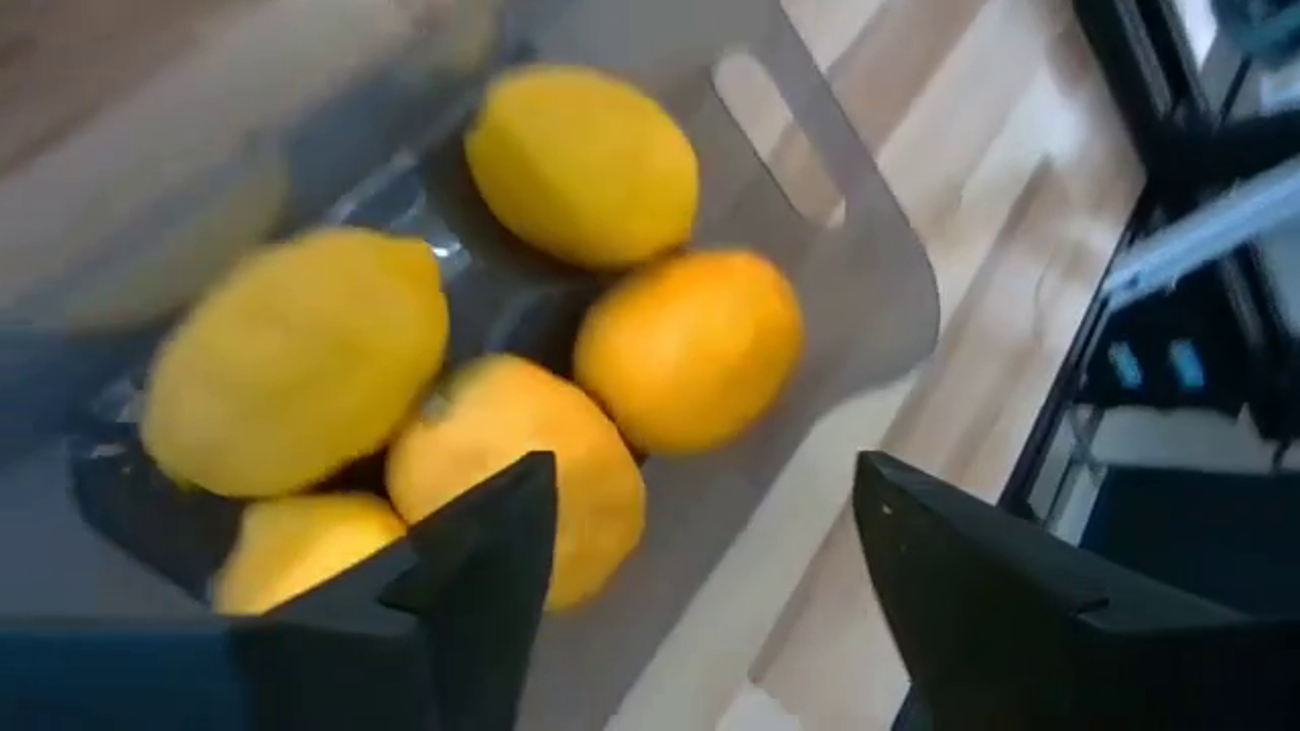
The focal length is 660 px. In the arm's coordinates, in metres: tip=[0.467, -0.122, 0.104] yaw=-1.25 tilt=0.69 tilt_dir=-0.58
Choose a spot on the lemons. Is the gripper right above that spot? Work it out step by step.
Lemons: at (586, 159)
Where the gripper would land: (575, 464)
Offset right in the image: about 0.005 m
Offset up in the image: about 0.076 m
Image right, in the arm's axes = (cos(yaw), sin(yaw)) = (cos(-1.25), sin(-1.25)) = (0.315, -0.949)
Image up, in the arm's axes = (-sin(yaw), cos(yaw)) = (0.949, 0.315)
Move = offset right * image right + offset up * image up = 0.005 * (0.315, -0.949) + 0.076 * (0.949, 0.315) = (0.074, 0.019) m
Target = tip + move = (0.467, -0.122) + (0.074, 0.019) = (0.541, -0.103) m
Distance to move = sqrt(0.074^2 + 0.019^2) = 0.076 m
Lined up (within 0.02 m)? 0.076 >= 0.02, so no
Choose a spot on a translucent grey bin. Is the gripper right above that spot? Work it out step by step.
Translucent grey bin: at (823, 226)
Where the gripper would land: (575, 464)
Offset right in the image: about 0.142 m
Offset up in the image: about 0.091 m
Image right, in the arm's axes = (cos(yaw), sin(yaw)) = (cos(-1.25), sin(-1.25)) = (0.315, -0.949)
Image up, in the arm's axes = (-sin(yaw), cos(yaw)) = (0.949, 0.315)
Move = offset right * image right + offset up * image up = 0.142 * (0.315, -0.949) + 0.091 * (0.949, 0.315) = (0.131, -0.106) m
Target = tip + move = (0.467, -0.122) + (0.131, -0.106) = (0.598, -0.228) m
Distance to move = sqrt(0.131^2 + (-0.106)^2) = 0.169 m
Lined up (within 0.02 m)? 0.169 >= 0.02, so no
